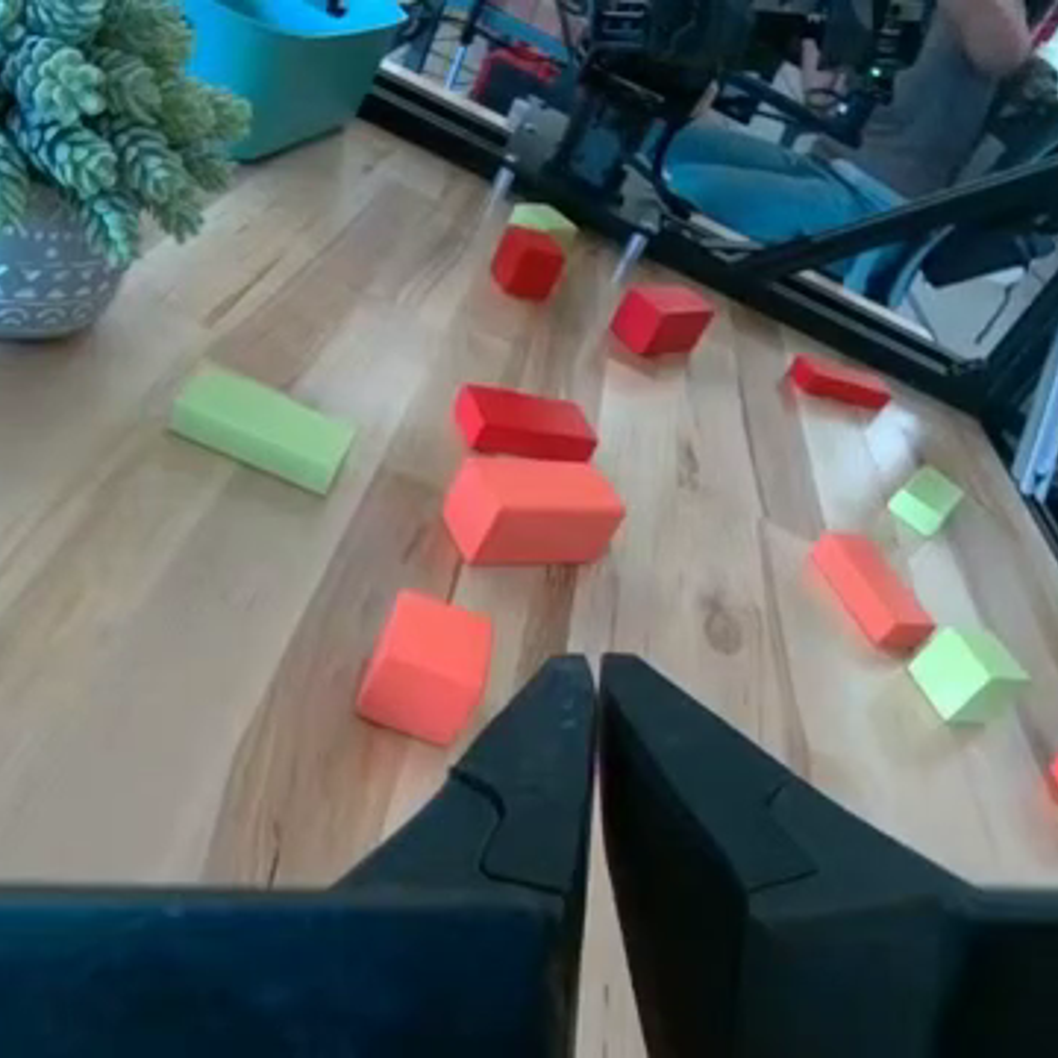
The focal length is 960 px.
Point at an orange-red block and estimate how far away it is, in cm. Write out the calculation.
Position in the image: (427, 677)
Opposite edges: (405, 733), (451, 606)
Size in pixels = sqrt((451 - 405)**2 + (733 - 606)**2) = 135 px
True size ~ 4.0 cm
Depth = focal length * true size / size in pixels = 960 * 4.0 / 135 = 28.4 cm
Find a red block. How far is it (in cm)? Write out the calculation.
Position in the image: (518, 424)
Opposite edges: (458, 415), (592, 433)
Size in pixels = sqrt((592 - 458)**2 + (433 - 415)**2) = 135 px
True size ~ 6.3 cm
Depth = focal length * true size / size in pixels = 960 * 6.3 / 135 = 44.8 cm
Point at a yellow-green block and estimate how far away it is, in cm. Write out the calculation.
Position in the image: (236, 415)
Opposite edges: (179, 392), (342, 461)
Size in pixels = sqrt((342 - 179)**2 + (461 - 392)**2) = 177 px
True size ~ 6.2 cm
Depth = focal length * true size / size in pixels = 960 * 6.2 / 177 = 33.6 cm
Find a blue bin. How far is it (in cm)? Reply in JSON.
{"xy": [289, 57], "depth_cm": 49.6}
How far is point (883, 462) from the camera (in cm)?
60.7
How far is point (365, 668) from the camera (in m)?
0.296
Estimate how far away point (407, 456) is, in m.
0.390
